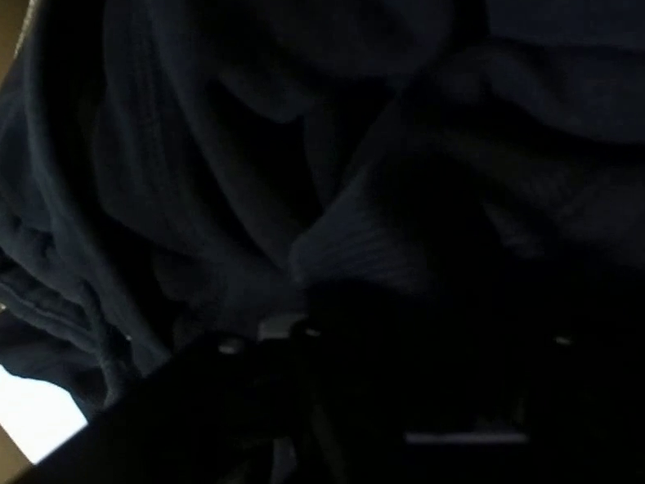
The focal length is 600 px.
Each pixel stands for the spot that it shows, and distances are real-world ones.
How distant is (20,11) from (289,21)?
50.6cm

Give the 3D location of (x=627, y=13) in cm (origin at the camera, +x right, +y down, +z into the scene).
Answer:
(5.3, -4.0, 11.2)

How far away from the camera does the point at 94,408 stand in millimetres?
264

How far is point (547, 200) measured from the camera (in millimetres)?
125

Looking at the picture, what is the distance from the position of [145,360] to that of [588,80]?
0.438ft

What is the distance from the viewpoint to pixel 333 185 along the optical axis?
0.143 meters

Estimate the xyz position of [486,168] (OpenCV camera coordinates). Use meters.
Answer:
(0.033, -0.015, 0.128)

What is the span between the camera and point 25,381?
284mm

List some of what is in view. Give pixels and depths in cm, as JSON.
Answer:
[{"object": "cloth", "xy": [224, 160], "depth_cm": 14.0}]

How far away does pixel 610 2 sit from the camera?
113mm

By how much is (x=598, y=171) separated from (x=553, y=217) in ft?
0.039

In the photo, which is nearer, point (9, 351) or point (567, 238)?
point (567, 238)

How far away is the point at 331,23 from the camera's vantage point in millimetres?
129

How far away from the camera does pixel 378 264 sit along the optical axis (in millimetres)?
129

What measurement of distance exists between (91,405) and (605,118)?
0.235 metres

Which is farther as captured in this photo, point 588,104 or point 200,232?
point 200,232

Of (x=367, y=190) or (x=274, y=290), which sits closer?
(x=367, y=190)

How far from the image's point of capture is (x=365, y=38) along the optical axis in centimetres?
12.8
